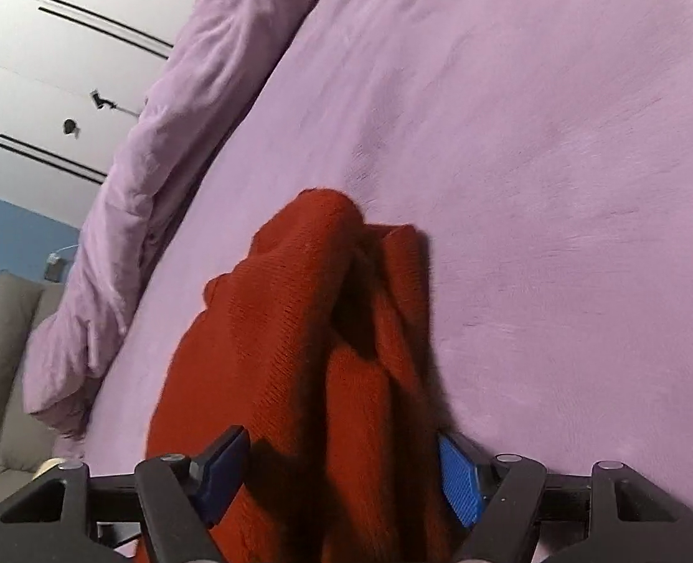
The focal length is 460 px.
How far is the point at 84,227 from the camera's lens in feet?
3.079

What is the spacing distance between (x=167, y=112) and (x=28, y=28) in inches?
65.98

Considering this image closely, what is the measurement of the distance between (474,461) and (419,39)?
24.0 cm

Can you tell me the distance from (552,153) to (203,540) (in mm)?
147

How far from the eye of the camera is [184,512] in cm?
6.7

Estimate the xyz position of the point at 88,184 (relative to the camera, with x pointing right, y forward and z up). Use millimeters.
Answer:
(-1375, 2185, 553)

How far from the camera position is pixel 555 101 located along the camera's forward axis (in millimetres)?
145

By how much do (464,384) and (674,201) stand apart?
0.272ft

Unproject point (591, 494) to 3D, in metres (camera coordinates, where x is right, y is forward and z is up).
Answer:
(0.045, 0.069, -0.038)

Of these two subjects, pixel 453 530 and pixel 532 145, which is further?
pixel 532 145

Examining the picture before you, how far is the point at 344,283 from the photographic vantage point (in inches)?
6.22

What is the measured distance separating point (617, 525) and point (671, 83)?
12.2 centimetres

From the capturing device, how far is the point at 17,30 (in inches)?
58.20

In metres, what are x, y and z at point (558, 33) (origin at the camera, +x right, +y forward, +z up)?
(0.084, 0.152, 0.101)

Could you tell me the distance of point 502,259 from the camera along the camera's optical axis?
14.5 cm

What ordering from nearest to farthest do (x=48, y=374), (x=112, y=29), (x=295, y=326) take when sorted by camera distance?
(x=295, y=326)
(x=48, y=374)
(x=112, y=29)

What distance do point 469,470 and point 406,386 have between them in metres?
0.042

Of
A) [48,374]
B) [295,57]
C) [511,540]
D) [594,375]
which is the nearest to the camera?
[511,540]

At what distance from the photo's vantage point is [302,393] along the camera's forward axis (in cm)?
13.0

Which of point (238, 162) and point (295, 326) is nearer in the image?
point (295, 326)

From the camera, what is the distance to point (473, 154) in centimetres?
17.5

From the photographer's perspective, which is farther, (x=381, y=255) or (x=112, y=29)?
(x=112, y=29)

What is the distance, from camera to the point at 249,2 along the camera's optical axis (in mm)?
573
